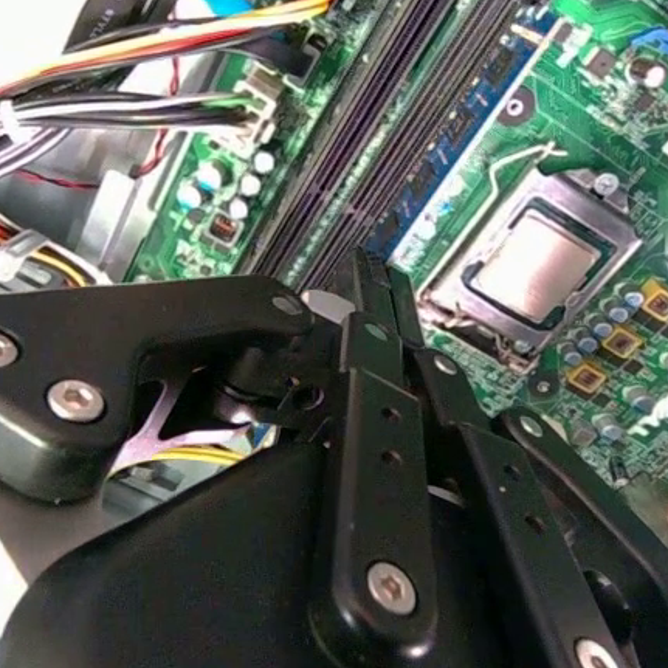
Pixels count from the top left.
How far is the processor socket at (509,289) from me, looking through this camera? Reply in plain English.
Depth: 0.210 m.
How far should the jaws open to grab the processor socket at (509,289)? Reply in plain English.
Maybe 0.066 m.
